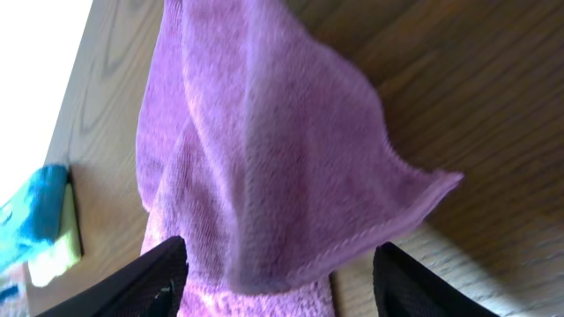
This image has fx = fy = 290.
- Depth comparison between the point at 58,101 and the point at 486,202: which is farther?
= point at 58,101
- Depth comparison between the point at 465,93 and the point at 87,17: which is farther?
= point at 87,17
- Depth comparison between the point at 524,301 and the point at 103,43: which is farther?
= point at 103,43
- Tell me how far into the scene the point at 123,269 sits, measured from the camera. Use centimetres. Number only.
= 7.7
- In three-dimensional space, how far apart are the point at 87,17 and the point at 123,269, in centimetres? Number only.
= 42.6
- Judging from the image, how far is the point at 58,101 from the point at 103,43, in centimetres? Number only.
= 21.8
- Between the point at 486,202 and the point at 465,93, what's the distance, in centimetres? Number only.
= 3.9
